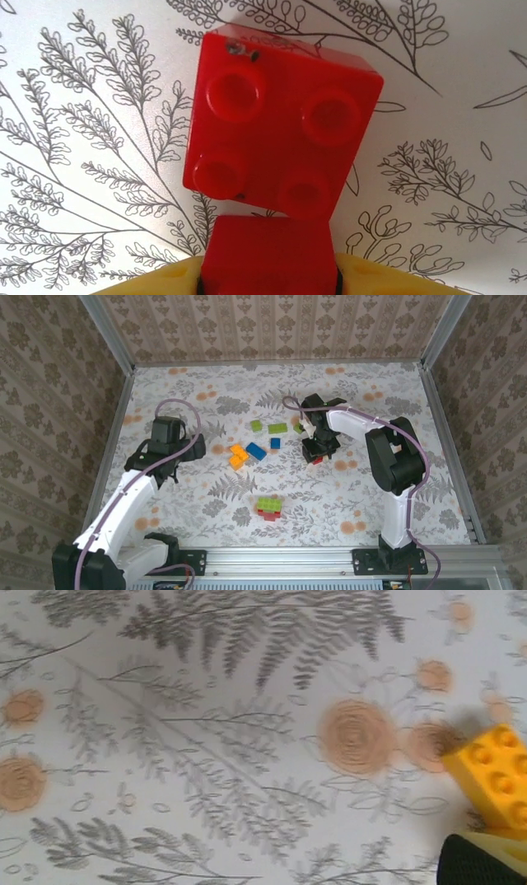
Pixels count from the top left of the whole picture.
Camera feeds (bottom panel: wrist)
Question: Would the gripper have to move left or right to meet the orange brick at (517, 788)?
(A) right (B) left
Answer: A

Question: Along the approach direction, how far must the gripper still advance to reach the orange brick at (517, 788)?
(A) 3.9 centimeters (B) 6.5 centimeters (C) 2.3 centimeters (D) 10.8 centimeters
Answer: D

